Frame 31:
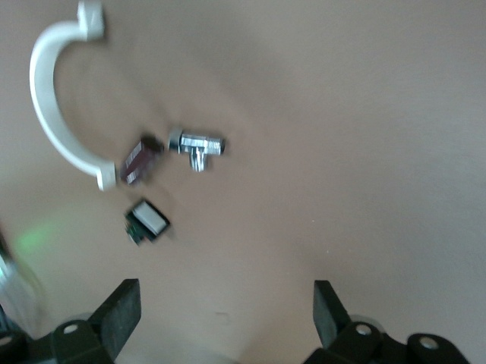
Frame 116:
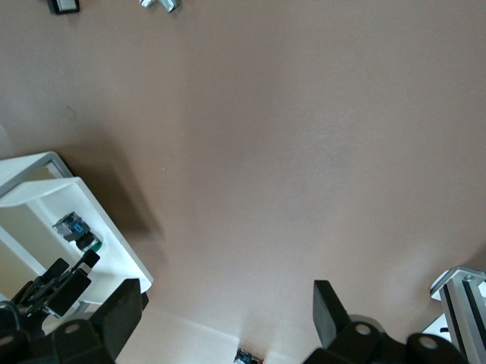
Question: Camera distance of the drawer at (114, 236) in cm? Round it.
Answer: about 49 cm

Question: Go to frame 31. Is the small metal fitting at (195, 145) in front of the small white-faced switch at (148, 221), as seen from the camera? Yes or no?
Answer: yes

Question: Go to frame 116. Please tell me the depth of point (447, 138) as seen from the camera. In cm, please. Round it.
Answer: about 34 cm

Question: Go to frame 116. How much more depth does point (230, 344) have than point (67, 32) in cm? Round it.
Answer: about 43 cm

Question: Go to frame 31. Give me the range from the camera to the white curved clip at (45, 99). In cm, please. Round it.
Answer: about 35 cm

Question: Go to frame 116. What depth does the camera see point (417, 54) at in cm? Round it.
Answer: about 30 cm

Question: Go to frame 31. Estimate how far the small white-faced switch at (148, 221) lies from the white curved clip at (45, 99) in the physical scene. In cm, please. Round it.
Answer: about 19 cm

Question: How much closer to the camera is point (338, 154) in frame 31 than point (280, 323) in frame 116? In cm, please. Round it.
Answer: 39 cm

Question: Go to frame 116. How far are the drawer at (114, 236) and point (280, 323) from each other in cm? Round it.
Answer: about 43 cm

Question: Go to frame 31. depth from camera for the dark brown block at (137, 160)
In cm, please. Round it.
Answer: about 33 cm

